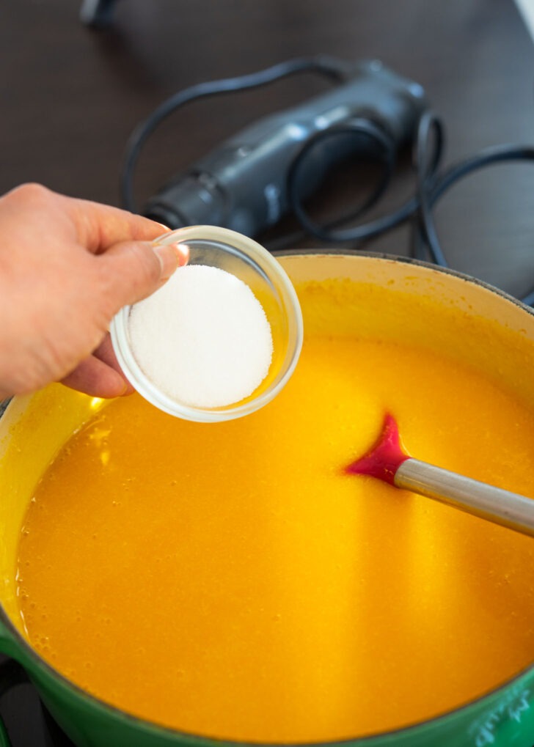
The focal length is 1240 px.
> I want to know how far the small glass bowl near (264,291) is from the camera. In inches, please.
22.3
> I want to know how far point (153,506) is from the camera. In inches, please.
23.0
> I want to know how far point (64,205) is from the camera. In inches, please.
20.1
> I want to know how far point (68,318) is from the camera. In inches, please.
19.2
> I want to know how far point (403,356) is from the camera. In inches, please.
25.5
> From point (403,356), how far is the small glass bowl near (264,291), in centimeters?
11.3
